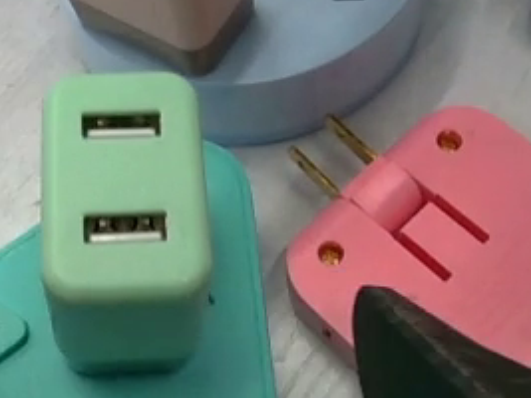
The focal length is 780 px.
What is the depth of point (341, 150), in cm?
20.4
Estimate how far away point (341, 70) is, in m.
0.187
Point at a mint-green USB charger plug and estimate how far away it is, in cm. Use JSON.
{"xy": [128, 249], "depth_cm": 11.5}
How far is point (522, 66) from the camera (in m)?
0.206
